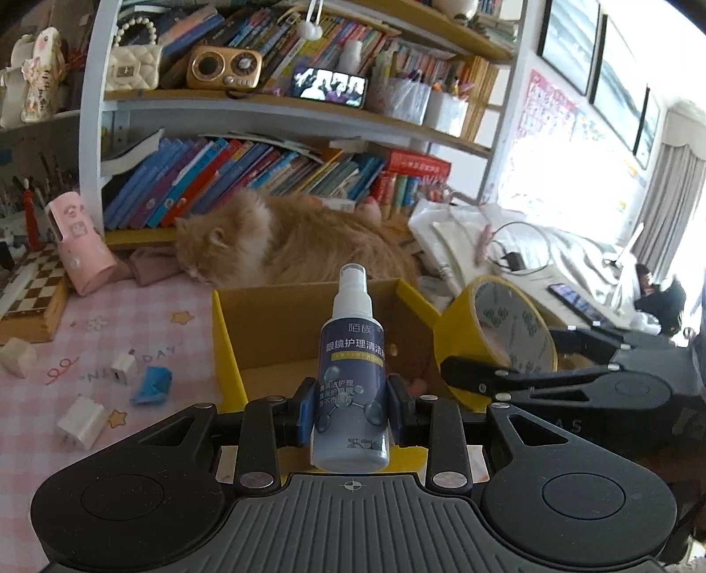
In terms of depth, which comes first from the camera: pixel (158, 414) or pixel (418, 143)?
pixel (158, 414)
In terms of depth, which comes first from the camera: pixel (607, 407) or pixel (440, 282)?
pixel (607, 407)
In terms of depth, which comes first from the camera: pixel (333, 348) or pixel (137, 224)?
pixel (333, 348)
